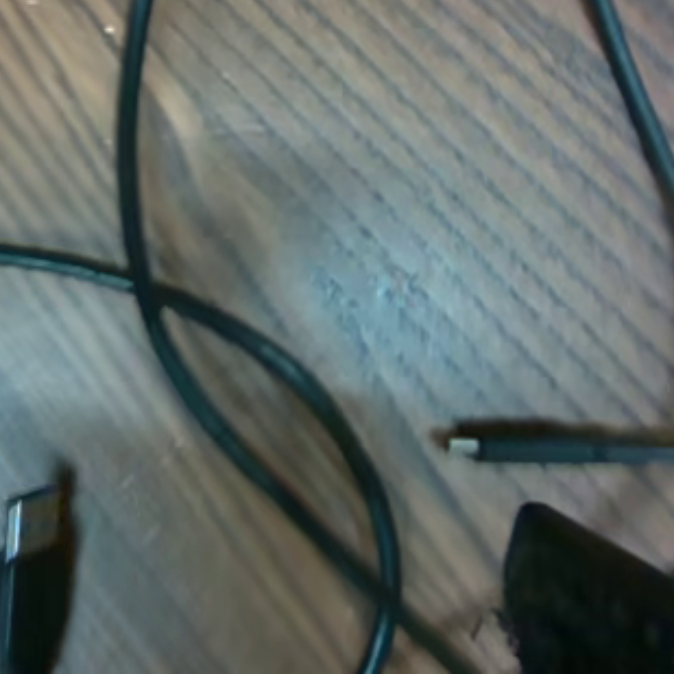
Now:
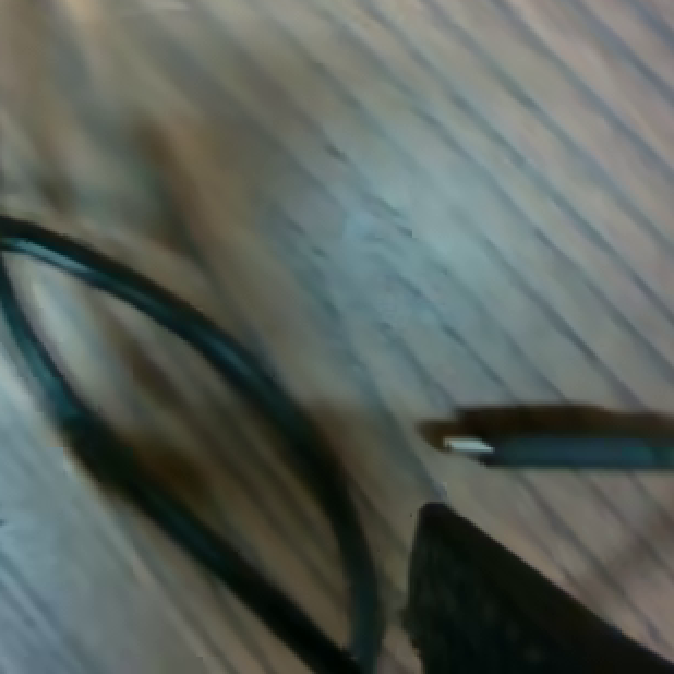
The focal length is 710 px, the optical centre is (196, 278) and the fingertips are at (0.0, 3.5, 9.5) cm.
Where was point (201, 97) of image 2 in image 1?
[271, 191]
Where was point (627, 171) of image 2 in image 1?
[575, 249]
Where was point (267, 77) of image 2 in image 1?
[318, 178]
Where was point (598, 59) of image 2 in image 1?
[552, 170]
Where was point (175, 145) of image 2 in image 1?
[252, 226]
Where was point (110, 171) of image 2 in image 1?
[205, 244]
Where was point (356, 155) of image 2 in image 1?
[380, 235]
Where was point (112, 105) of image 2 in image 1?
[207, 196]
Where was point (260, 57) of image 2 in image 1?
[313, 164]
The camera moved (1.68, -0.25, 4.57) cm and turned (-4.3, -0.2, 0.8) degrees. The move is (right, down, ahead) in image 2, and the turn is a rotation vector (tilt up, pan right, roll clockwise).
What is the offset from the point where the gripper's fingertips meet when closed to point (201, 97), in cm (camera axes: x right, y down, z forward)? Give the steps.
Match in image 1: (271, 191)
Lens distortion: small
Without the rotation = (271, 191) rotated by (4.3, 0.2, -0.8) degrees = (273, 135)
Disparity in x = 273 − 201 = 72 px
Pixels from centre = 273 − 196 = 77 px
Depth = (focal length × move right − pixels from centre × move ahead) ÷ disparity = (710 × 1.68 − 77 × 4.57) ÷ 72 = (1192.8 − 351.89) ÷ 72 = 840.91 ÷ 72 = 11.7 cm
Right of the camera = (x − centre x) × depth ÷ focal length = (201 − 196) × 11.7 ÷ 710 = 0.1 cm
Down from the camera = (y − centre y) × depth ÷ focal length = (97 − 278) × 11.7 ÷ 710 = -3.0 cm
Offset = (right, down, depth) − fingertips = (0.1, -3.0, 11.7) − (0.0, 3.5, 9.5) = (0.1, -6.5, 2.2) cm
Would the fingertips close on that exact spot? no
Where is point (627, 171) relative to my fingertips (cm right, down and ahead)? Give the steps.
Match in image 1: (575, 249)
Lens distortion: small
Without the rotation = (575, 249) rotated by (4.3, 0.2, -0.8) degrees = (580, 190)
Disparity in x = 580 − 627 = -47 px
Pixels from centre = 580 − 196 = 384 px
Depth = (focal length × move right − pixels from centre × move ahead) ÷ disparity = (710 × 1.68 − 384 × 4.57) ÷ (-47) = (1192.8 − 1754.88) ÷ (-47) = -562.08 ÷ (-47) = 12.0 cm
Right of the camera = (x − centre x) × depth ÷ focal length = (627 − 196) × 12.0 ÷ 710 = 7.3 cm
Down from the camera = (y − centre y) × depth ÷ focal length = (171 − 278) × 12.0 ÷ 710 = -1.8 cm
Offset = (right, down, depth) − fingertips = (7.3, -1.8, 12.0) − (0.0, 3.5, 9.5) = (7.3, -5.3, 2.5) cm
Would the fingertips close on that exact spot? no
